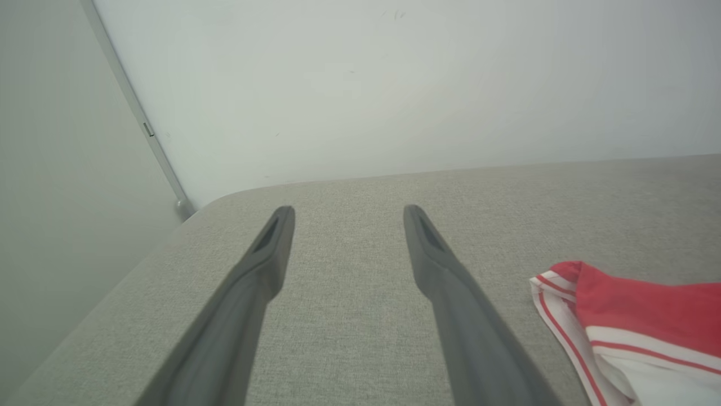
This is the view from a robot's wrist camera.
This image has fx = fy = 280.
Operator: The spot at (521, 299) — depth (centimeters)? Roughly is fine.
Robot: about 23 cm
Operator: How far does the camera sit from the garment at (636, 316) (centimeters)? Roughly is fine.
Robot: about 18 cm
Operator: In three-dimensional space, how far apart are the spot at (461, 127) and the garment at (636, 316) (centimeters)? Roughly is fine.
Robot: about 51 cm
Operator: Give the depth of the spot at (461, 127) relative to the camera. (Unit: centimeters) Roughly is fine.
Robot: about 63 cm
